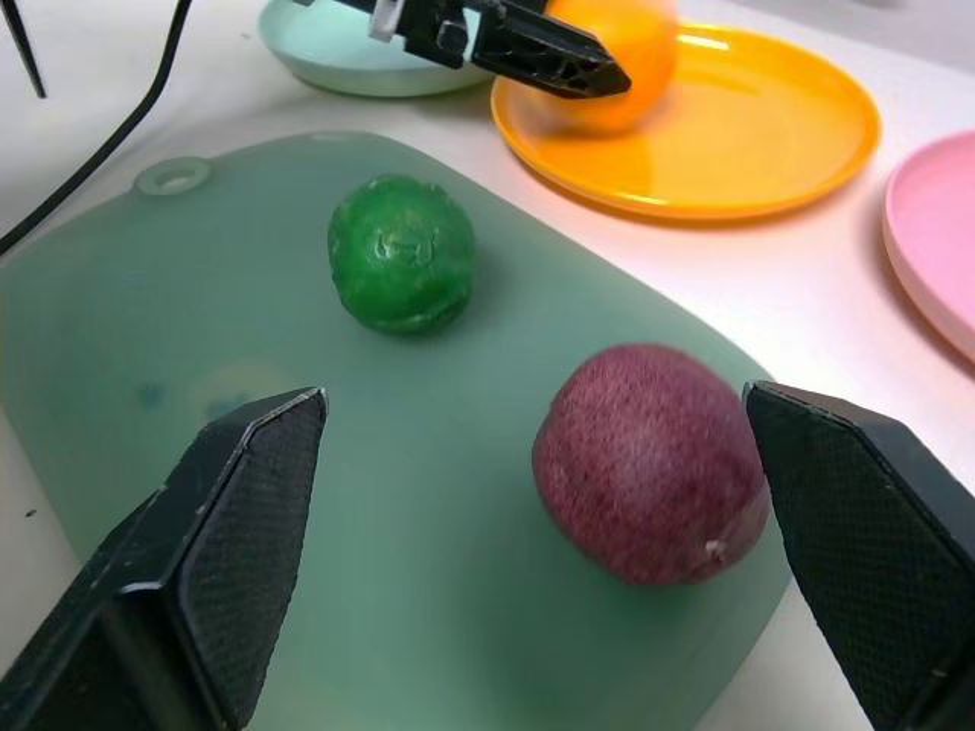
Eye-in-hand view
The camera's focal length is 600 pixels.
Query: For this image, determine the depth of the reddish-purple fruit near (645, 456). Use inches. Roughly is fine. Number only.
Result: 5
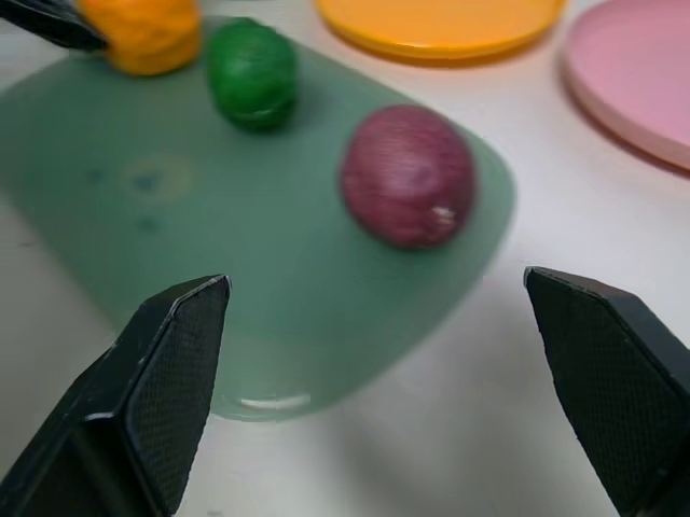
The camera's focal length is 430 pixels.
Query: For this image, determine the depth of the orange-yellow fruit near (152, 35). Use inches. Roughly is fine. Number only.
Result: 10
